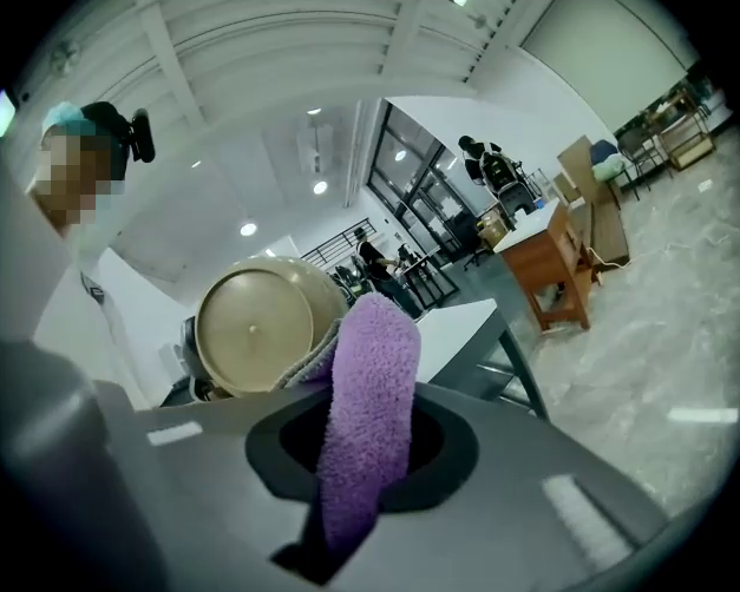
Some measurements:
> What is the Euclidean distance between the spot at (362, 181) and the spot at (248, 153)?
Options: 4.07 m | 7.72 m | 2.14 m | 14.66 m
4.07 m
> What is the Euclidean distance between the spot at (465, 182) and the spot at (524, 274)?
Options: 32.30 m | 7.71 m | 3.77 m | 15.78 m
3.77 m
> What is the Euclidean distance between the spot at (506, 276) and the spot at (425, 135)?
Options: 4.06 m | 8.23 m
4.06 m
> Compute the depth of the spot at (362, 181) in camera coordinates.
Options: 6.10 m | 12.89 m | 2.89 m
6.10 m
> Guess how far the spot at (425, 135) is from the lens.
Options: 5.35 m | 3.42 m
3.42 m
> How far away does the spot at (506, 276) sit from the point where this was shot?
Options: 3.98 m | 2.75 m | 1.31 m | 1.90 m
1.90 m
